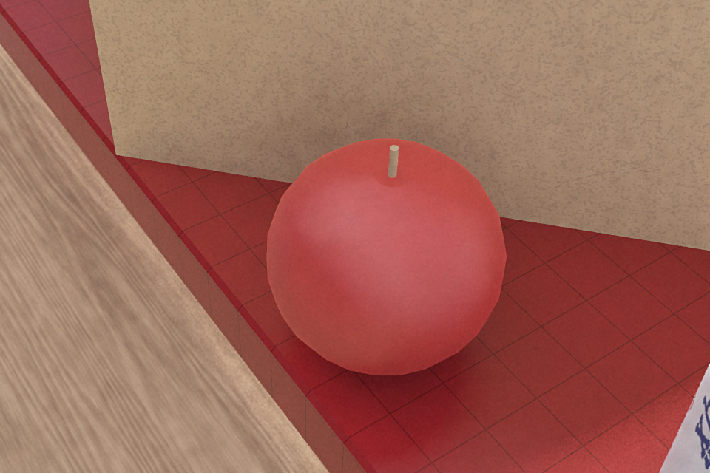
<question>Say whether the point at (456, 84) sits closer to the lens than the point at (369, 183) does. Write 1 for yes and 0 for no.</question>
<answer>0</answer>
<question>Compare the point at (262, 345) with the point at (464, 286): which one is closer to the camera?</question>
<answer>Checking the point at (262, 345) against the point at (464, 286), the one with less depth is the point at (464, 286).</answer>
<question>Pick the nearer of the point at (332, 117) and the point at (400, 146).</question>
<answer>Between the point at (332, 117) and the point at (400, 146), the one closer to the camera is the point at (400, 146).</answer>
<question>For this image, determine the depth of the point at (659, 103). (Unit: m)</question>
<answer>The distance from the camera to the point at (659, 103) is 0.333 metres.</answer>
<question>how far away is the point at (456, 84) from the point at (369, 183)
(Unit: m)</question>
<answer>Measured in 3D, the distance from the point at (369, 183) to the point at (456, 84) is 0.070 metres.</answer>
